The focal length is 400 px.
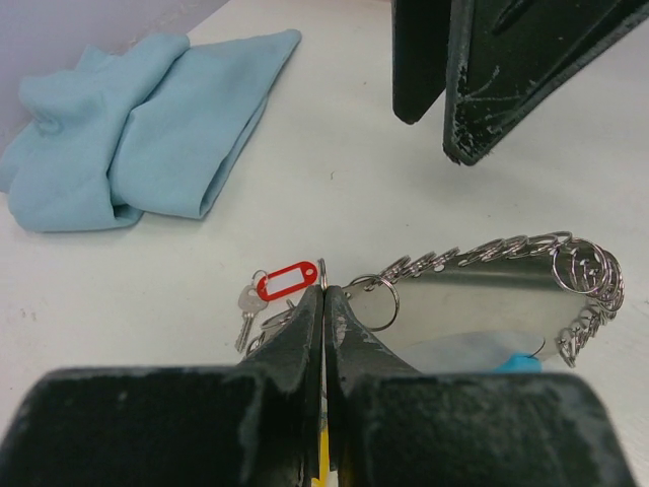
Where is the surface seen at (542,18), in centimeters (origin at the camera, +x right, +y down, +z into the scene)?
(5.3, -5.7, 9.9)

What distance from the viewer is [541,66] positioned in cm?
10.4

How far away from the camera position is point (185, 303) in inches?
12.46

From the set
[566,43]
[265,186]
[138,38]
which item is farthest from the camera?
[138,38]

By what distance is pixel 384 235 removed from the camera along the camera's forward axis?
0.995 ft

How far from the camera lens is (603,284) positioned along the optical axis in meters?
0.16

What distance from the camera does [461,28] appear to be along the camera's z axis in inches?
3.96

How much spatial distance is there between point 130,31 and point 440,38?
54.5cm

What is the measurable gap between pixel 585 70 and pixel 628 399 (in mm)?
278

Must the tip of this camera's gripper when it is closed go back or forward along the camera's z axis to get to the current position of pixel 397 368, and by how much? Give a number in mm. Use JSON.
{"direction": "back", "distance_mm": 75}

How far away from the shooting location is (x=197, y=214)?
345 millimetres

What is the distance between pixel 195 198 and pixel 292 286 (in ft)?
0.41

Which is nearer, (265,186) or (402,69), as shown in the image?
(402,69)

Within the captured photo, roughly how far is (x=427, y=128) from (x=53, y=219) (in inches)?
14.41

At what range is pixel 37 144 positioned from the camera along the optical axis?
443 millimetres

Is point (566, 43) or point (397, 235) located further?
point (397, 235)

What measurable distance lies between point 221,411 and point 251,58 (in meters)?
0.49

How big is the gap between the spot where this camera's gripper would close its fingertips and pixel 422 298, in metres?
0.04

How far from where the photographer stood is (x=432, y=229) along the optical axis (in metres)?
0.29

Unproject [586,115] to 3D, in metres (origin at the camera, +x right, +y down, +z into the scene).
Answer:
(0.207, -0.103, 0.317)

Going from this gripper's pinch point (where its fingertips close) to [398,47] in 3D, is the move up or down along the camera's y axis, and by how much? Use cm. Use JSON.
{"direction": "up", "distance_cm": 10.5}

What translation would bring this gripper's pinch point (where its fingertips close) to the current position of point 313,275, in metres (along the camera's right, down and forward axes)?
(-0.010, 0.005, 0.149)

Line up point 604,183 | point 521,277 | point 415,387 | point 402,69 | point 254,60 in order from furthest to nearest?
point 254,60 > point 604,183 > point 402,69 > point 521,277 > point 415,387

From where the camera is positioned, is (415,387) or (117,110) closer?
(415,387)

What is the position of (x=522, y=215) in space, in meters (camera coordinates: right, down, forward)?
(0.138, -0.019, 0.283)

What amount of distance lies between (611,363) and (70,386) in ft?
0.87

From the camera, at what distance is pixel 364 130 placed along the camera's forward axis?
0.37m
